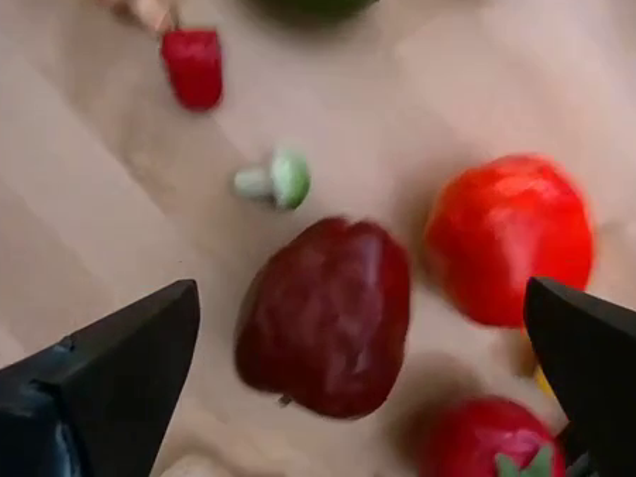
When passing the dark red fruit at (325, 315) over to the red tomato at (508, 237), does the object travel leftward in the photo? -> no
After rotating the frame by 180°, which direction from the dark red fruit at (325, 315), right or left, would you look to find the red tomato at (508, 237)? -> left
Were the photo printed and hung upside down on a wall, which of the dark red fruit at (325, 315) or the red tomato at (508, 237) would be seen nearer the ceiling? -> the dark red fruit
